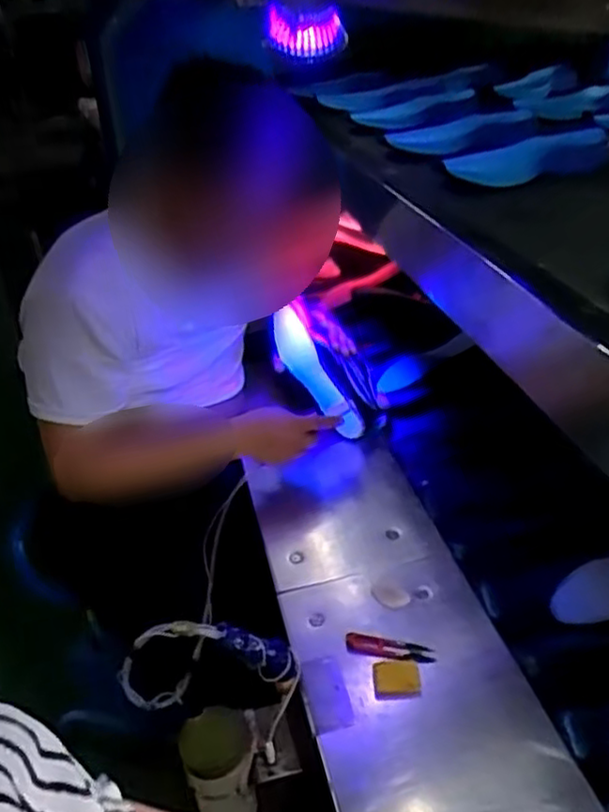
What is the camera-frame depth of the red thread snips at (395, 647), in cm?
78.9
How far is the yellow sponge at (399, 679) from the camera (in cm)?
75.5
